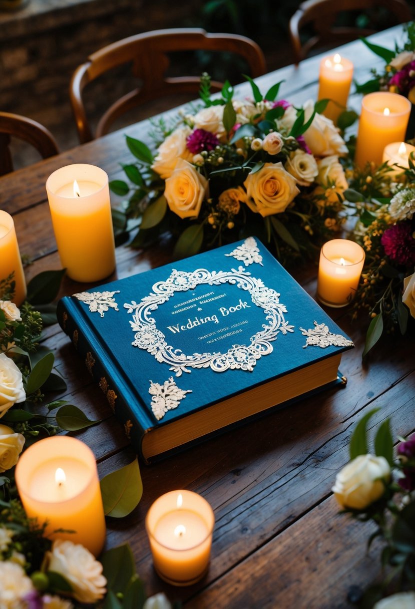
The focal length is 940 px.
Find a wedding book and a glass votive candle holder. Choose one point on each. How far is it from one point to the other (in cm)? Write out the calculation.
Wedding book: pixel (201, 344), depth ≈ 108.7 cm
Glass votive candle holder: pixel (180, 536), depth ≈ 93.3 cm
Difference in the image plane ≈ 18.5 cm
Depth difference = 108.7 - 93.3 = 15.4 cm
Straight-line distance = sqrt(difference in the image plane^2 + depth difference^2) = sqrt(18.5^2 + 15.4^2) = 24.1 cm
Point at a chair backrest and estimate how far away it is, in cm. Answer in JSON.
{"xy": [153, 70], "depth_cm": 171.7}
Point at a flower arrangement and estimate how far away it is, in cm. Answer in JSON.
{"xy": [237, 177], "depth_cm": 124.8}
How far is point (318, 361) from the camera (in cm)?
107.0
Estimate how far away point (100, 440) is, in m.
1.058
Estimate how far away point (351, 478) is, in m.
0.881
